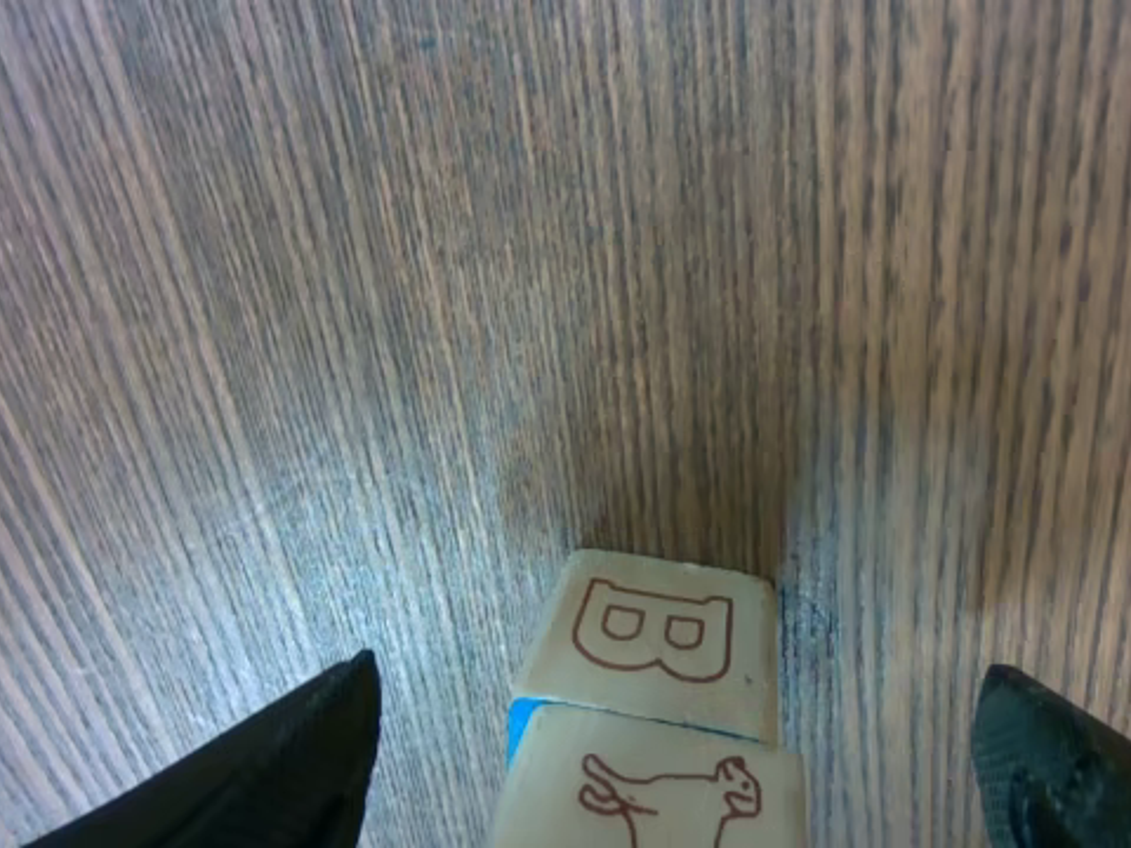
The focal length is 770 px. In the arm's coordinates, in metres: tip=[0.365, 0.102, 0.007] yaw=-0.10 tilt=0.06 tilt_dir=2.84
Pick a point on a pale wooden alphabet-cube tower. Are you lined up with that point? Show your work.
Pale wooden alphabet-cube tower: pixel (649, 766)
Spot straight below the gripper: (674, 702)
Gap right in the picture ~ -0.002 m
Gap up in the picture ~ 0.007 m (measured parallel to the ground, though from here the point appears below the landing spot)
Picture right, in the arm's axes = (cos(yaw), sin(yaw)) = (cos(-0.10), sin(-0.10)) = (0.995, -0.100)
Picture up, in the arm's axes = (-sin(yaw), cos(yaw)) = (0.100, 0.995)
Move = gap right * picture right + gap up * picture up = -0.002 * (0.995, -0.100) + 0.007 * (0.100, 0.995) = (-0.001, 0.007) m
Target = tip + move = (0.365, 0.102) + (-0.001, 0.007) = (0.364, 0.109) m
Length of the move = sqrt((-0.001)**2 + 0.007**2) = 0.007 m
Lined up (within 0.02 m)? 0.007 < 0.02, so yes
